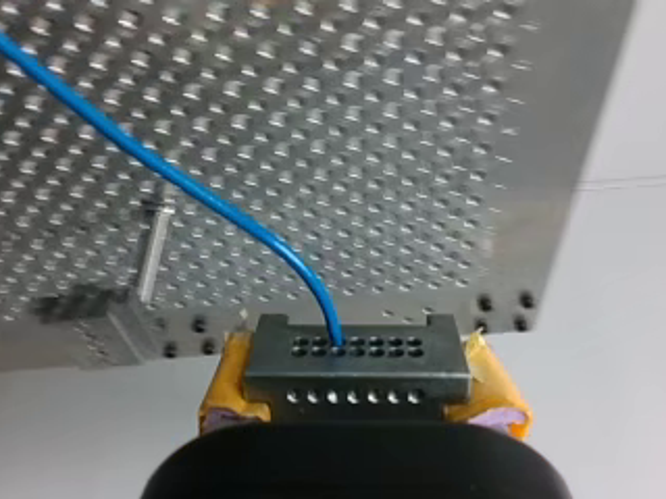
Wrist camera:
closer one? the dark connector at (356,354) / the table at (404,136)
dark connector

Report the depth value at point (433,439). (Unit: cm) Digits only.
8.1

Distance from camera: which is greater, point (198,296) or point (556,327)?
point (556,327)

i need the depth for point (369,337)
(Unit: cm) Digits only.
12.3

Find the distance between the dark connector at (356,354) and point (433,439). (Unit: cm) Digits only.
4.0

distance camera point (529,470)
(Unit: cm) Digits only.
7.7

